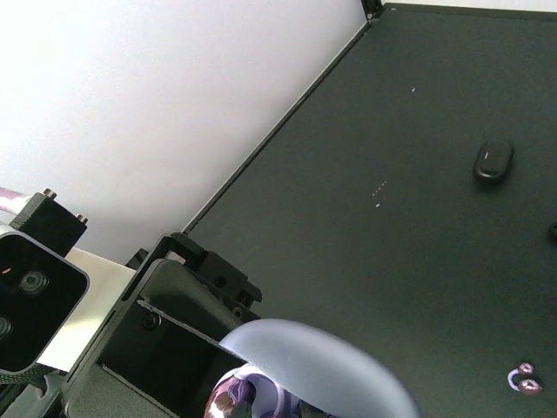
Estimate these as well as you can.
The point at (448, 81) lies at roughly 61.5 centimeters from the camera.
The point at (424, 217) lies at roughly 51.3 centimeters from the camera.
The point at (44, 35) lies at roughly 49.6 centimeters from the camera.
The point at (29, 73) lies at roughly 50.4 centimeters from the camera.
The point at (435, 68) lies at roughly 64.3 centimeters from the camera.
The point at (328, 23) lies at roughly 78.8 centimeters from the camera.
